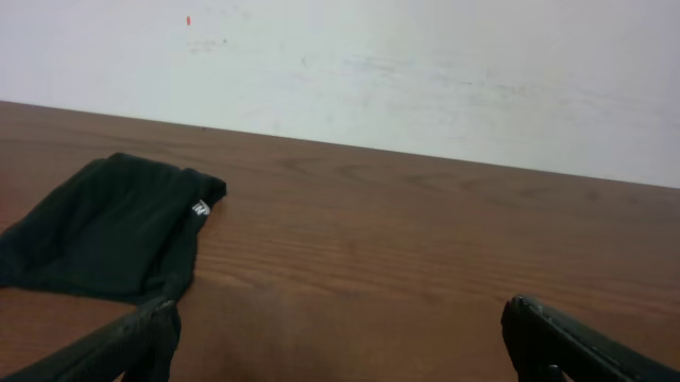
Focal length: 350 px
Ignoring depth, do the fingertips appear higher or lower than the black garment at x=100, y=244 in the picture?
lower
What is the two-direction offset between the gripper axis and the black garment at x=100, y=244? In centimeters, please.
21.1 to the left, 9.9 down
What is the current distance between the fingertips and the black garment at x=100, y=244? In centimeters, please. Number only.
29.1
